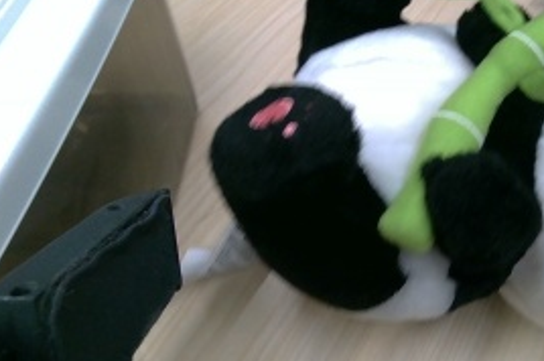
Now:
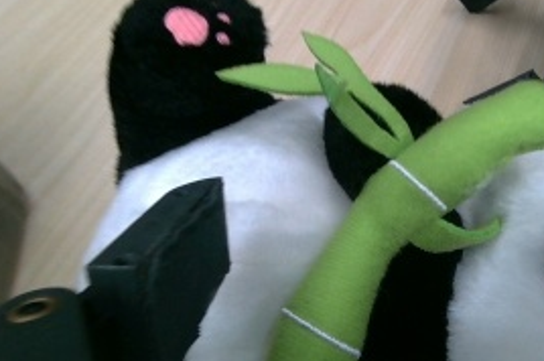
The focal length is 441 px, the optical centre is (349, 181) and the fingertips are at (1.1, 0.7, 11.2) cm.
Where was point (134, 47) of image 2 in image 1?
out of view
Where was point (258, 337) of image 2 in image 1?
[414, 135]
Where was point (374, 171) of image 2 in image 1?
[498, 40]
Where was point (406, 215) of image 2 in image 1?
[520, 63]
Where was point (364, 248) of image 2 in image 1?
[490, 82]
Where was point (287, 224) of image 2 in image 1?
[434, 75]
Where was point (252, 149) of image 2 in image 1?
[408, 37]
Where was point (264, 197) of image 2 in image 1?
[417, 59]
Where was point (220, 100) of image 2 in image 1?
[387, 5]
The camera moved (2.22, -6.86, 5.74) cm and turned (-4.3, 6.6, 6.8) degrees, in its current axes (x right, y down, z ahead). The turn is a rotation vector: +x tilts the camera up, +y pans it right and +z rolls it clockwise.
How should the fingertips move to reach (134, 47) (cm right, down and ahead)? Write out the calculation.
Same point in image 1: out of view, so can't triangulate
Depth by eye ≈ 12.8 cm
Right of the camera = (x − centre x) × depth ÷ focal length = (134 − 349) × 12.8 ÷ 441 = -6.2 cm
Down from the camera = (y − centre y) × depth ÷ focal length = (47 − 181) × 12.8 ÷ 441 = -3.9 cm
From the fingertips = (right, down, depth) − fingertips = (-6.2, -3.9, 12.8) − (1.1, 0.7, 11.2) = (-7.3, -4.6, 1.6) cm
Between the fingers? no
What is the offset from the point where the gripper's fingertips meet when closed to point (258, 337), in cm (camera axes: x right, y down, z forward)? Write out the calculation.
Same point in image 1: (414, 135)
Lens distortion: small
With the camera's turn undone = (414, 135) rotated by (4.3, -6.6, -6.8) degrees = (355, 97)
Parallax in y = 97 − 337 = -240 px
Pixels from centre = 97 − 181 = -84 px
Depth = (focal length × move down − pixels from centre × move ahead) ÷ parallax = (441 × (-6.86) − (-84) × 5.74) ÷ (-240) = (-3025.26 − (-482.16)) ÷ (-240) = -2543.1 ÷ (-240) = 10.6 cm
Right of the camera = (x − centre x) × depth ÷ focal length = (258 − 349) × 10.6 ÷ 441 = -2.2 cm
Down from the camera = (y − centre y) × depth ÷ focal length = (337 − 181) × 10.6 ÷ 441 = 3.7 cm
From the fingertips = (right, down, depth) − fingertips = (-2.2, 3.7, 10.6) − (1.1, 0.7, 11.2) = (-3.3, 3.0, -0.6) cm
Between the fingers? no
